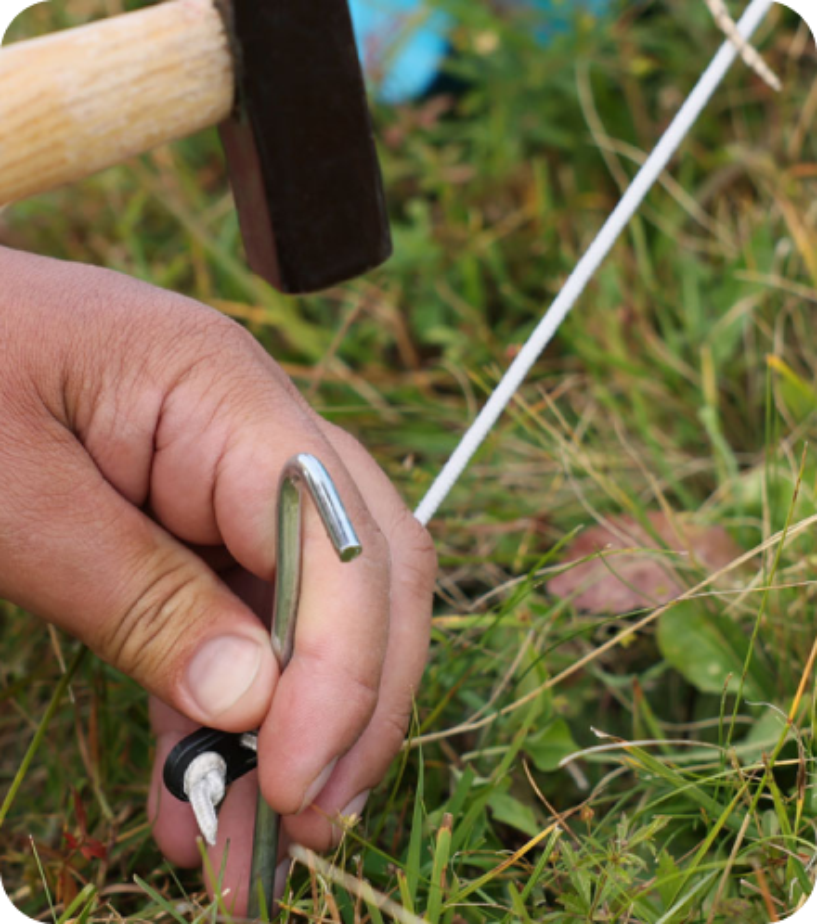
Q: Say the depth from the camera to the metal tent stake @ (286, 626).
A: 35.6 centimetres
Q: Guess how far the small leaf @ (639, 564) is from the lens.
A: 45.7 centimetres
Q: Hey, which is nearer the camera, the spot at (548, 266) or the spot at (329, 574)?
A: the spot at (329, 574)
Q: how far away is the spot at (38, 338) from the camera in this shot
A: 36.5 centimetres
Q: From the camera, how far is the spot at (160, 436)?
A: 37.4 centimetres
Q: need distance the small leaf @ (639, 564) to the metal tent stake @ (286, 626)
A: 13.4 centimetres
